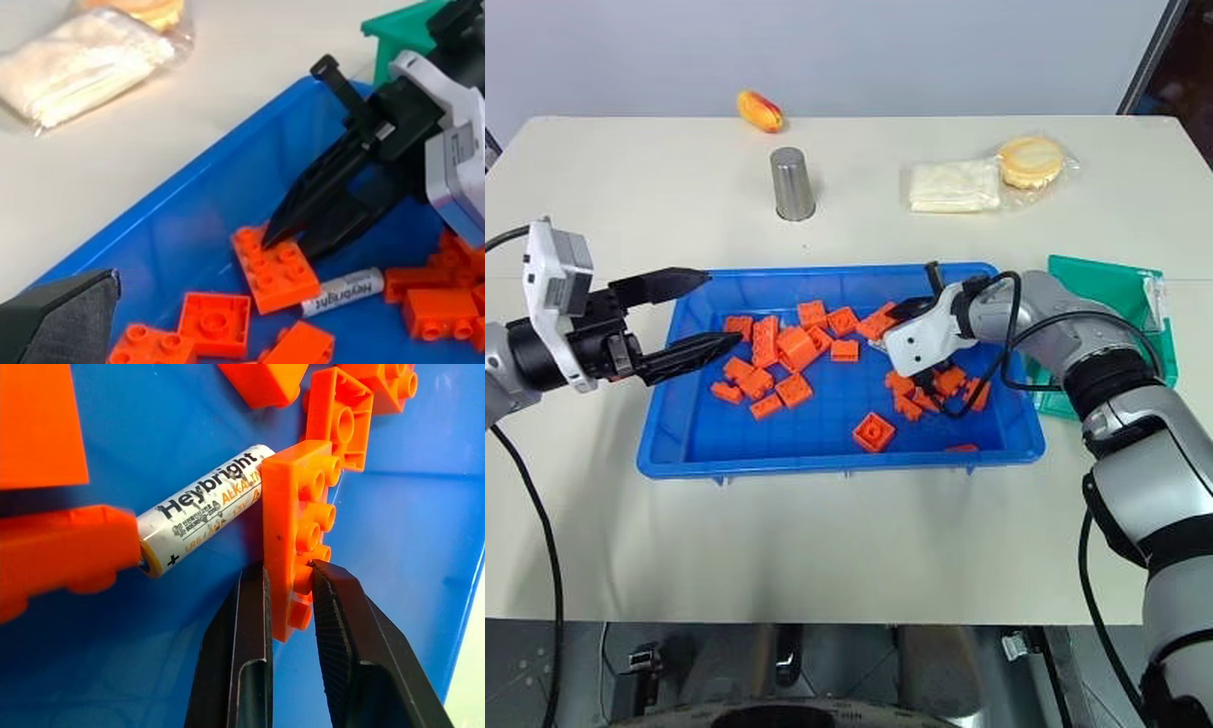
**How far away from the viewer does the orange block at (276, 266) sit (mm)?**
289

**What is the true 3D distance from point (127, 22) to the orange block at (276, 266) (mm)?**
296

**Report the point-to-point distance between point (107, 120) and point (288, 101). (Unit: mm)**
166

